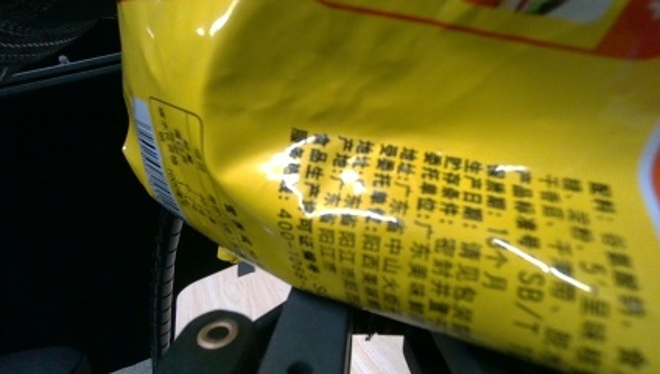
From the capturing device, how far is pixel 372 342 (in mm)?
247

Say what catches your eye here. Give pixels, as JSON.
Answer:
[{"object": "barcode", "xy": [159, 173]}]

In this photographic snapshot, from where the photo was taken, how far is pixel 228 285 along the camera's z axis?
14.20 inches
